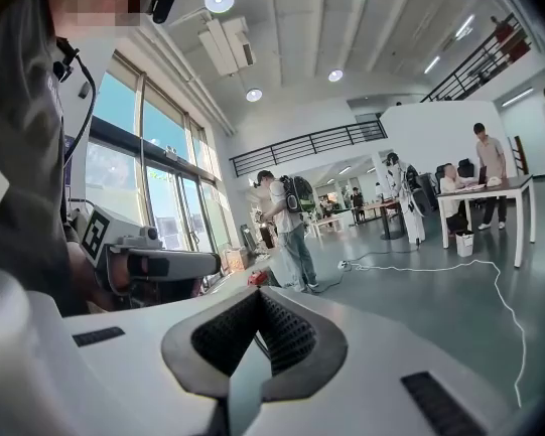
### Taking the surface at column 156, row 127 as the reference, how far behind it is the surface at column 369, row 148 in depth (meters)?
2.76

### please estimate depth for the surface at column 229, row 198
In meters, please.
4.52

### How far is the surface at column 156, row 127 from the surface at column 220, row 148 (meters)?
2.57

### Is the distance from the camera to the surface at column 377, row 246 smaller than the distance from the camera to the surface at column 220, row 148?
Yes.

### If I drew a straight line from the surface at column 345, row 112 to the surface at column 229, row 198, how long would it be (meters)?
5.72

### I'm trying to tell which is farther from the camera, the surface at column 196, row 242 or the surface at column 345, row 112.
surface at column 345, row 112

